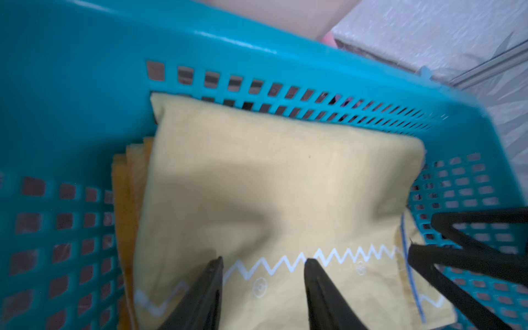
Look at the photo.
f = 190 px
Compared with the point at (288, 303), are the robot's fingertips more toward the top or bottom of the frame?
Top

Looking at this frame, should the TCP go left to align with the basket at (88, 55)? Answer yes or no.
Yes

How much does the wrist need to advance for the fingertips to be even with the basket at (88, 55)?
~1 cm

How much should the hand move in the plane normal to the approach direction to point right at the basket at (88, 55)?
6 cm left, then 9 cm up

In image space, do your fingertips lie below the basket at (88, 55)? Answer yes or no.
Yes

